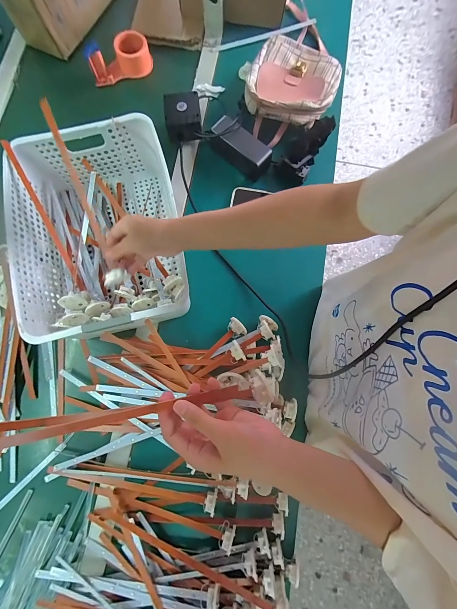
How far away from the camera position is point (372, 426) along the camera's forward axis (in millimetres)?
263

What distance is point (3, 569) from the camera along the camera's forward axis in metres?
0.440

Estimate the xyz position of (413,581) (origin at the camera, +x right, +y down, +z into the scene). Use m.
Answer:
(0.161, 0.242, 0.236)

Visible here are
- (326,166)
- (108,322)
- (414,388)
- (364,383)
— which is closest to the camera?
(414,388)

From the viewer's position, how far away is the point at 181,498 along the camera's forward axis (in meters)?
0.450

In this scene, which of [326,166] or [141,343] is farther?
[326,166]

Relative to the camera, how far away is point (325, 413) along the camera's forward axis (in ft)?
1.212

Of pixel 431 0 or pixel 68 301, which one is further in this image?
pixel 431 0

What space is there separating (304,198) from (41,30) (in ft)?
2.292

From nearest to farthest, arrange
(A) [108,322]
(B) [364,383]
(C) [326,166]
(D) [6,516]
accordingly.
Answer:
(B) [364,383] < (A) [108,322] < (D) [6,516] < (C) [326,166]

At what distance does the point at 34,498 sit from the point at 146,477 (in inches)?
7.68

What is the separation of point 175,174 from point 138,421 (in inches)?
19.90

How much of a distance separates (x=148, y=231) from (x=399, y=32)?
218.4 centimetres

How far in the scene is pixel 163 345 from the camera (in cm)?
47.7

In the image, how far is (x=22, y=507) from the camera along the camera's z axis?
45.9 cm

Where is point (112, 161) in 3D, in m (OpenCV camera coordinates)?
(-0.223, -0.276, 0.535)

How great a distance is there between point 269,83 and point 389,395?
2.103 feet

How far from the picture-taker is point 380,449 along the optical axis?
0.814 feet

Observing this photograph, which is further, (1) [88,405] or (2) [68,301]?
(1) [88,405]

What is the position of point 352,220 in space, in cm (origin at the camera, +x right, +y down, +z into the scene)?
(13.7, -9.3, 30.7)

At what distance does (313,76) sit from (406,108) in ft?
4.397

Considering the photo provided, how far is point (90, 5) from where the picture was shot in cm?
63.7

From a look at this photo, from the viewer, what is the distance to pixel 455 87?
1537mm
